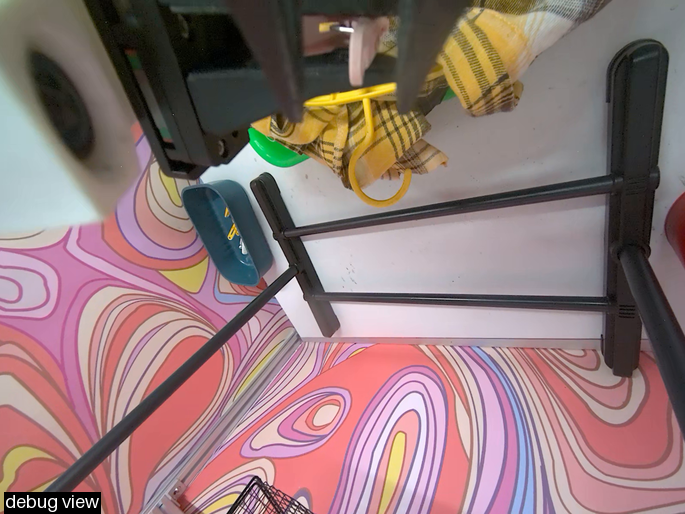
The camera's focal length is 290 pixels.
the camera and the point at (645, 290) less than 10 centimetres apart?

no

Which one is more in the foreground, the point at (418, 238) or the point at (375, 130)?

the point at (375, 130)

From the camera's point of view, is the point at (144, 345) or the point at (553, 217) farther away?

the point at (144, 345)

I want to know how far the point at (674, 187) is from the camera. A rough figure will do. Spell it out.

twenty-nine centimetres

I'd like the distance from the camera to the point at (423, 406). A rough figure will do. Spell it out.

fifty-three centimetres

